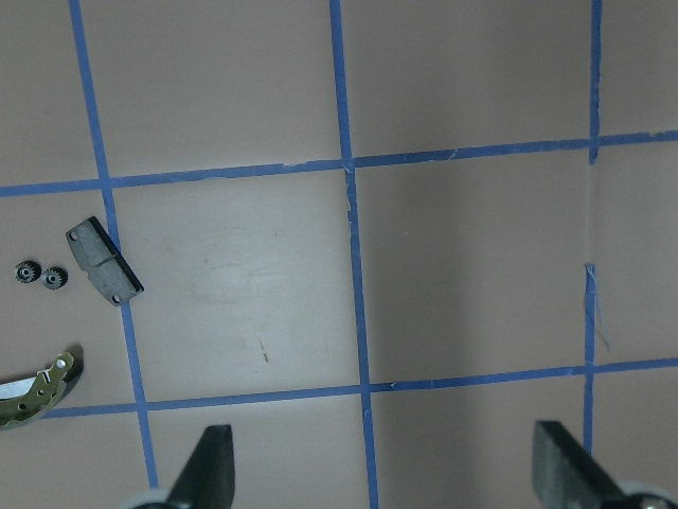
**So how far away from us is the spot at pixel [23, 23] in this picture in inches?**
17.9 in

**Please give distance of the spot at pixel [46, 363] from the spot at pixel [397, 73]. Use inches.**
18.4 in

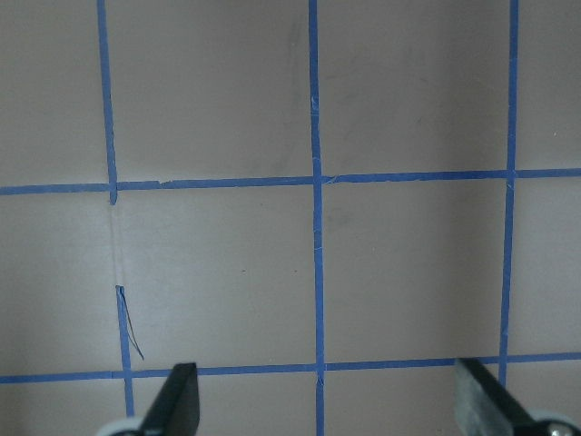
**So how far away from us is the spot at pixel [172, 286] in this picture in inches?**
20.8 in

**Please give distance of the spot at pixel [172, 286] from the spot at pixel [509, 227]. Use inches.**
16.9 in

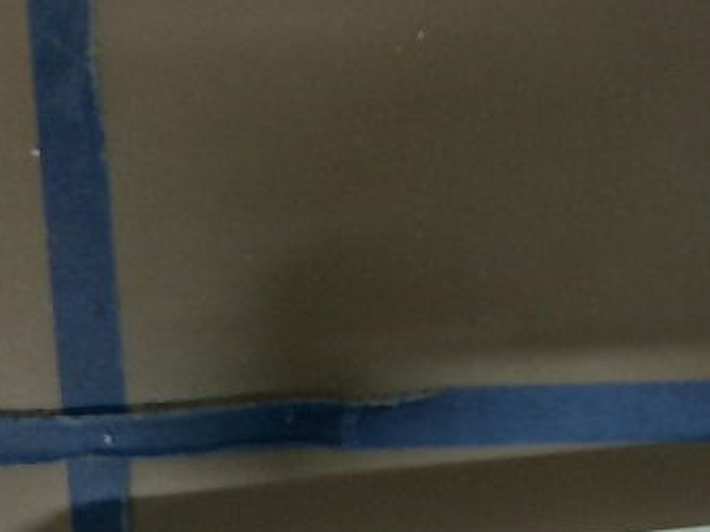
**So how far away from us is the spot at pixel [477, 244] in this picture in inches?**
6.5 in

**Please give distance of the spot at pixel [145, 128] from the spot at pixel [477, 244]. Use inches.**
2.3 in

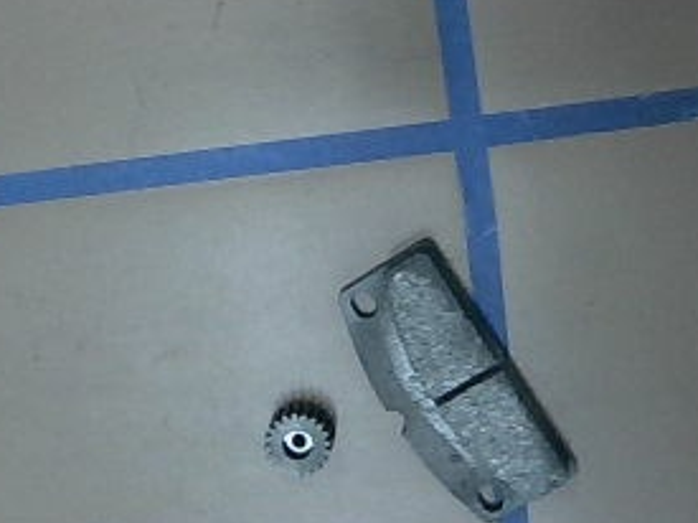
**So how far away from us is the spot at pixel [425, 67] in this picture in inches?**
14.1 in

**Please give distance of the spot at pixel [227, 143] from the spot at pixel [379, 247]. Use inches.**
2.3 in

